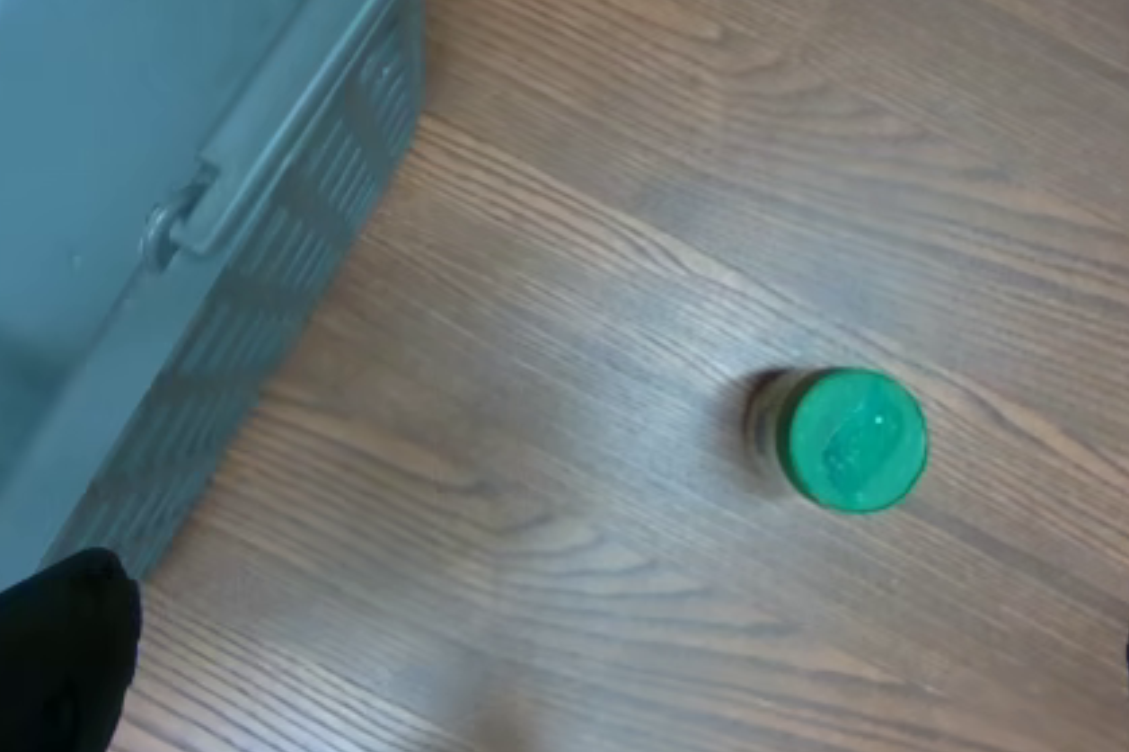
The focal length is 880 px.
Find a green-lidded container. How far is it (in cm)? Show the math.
Location: (833, 419)
Edges: (836, 370), (836, 510)
Span in pixels = 510 - 370 = 140 px
Actual span ≈ 6.3 cm
Depth = focal length · actual span / span in pixels = 880 · 6.3 / 140 = 39.6 cm
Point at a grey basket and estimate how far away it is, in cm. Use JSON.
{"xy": [84, 17], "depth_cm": 46.7}
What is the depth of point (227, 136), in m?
0.205
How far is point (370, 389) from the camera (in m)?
0.461
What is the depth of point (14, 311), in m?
0.447
